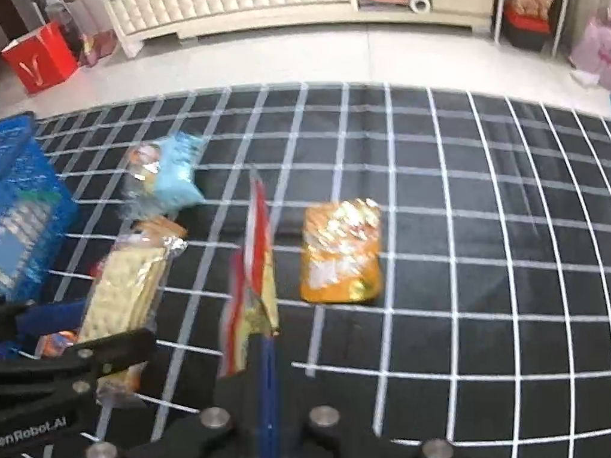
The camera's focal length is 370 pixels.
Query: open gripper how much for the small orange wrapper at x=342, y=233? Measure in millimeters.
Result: 63 millimeters
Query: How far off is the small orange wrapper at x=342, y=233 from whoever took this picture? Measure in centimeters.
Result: 30.0 centimeters
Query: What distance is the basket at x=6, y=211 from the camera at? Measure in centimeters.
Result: 27.5 centimeters
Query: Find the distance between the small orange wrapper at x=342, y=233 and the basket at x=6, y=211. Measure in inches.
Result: 11.9 inches
